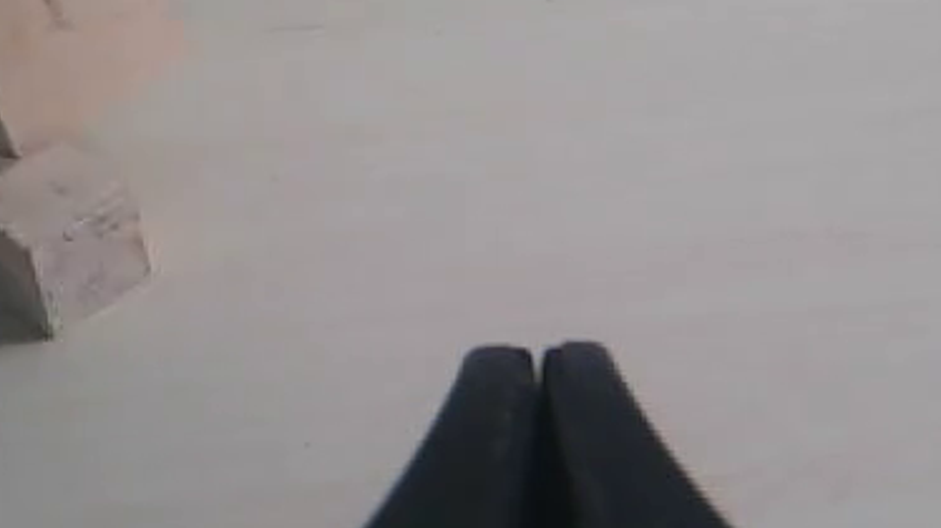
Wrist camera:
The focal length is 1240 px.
The side of the gripper that the small wood cube near (59, 235) is on is the left.
Along where the gripper points, the separation between its tips and the small wood cube near (59, 235) is 0.241 meters.
